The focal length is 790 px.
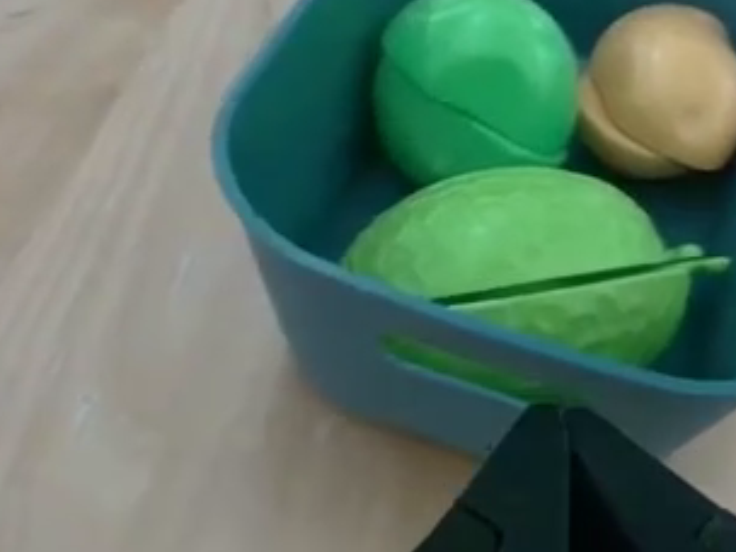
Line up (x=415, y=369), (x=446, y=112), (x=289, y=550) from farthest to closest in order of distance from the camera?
(x=446, y=112)
(x=289, y=550)
(x=415, y=369)

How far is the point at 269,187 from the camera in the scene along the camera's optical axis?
15.1 cm

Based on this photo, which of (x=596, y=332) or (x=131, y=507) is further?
(x=131, y=507)

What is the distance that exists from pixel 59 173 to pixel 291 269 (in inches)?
4.25

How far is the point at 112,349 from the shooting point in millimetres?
171

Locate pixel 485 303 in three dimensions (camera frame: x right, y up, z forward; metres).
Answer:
(0.019, -0.005, 0.126)

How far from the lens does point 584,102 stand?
0.184 meters

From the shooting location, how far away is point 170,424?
0.528ft

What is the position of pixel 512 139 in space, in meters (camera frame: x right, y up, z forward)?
(0.031, 0.029, 0.166)

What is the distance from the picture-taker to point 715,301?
15.1 cm

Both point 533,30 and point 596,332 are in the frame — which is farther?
point 533,30

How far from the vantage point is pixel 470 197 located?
0.139 m

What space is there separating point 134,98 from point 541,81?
4.26 inches

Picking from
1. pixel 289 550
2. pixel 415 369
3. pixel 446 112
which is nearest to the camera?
pixel 415 369

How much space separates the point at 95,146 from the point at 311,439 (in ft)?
0.313

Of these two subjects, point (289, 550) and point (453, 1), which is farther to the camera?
point (453, 1)

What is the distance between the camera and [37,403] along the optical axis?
16.3cm

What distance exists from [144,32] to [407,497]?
0.500 ft

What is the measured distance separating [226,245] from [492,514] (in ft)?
0.421

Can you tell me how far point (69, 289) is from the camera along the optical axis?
180mm

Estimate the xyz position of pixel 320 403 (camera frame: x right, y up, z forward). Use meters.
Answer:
(-0.009, -0.026, 0.165)

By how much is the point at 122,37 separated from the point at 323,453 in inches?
5.36

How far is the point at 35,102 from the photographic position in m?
0.214
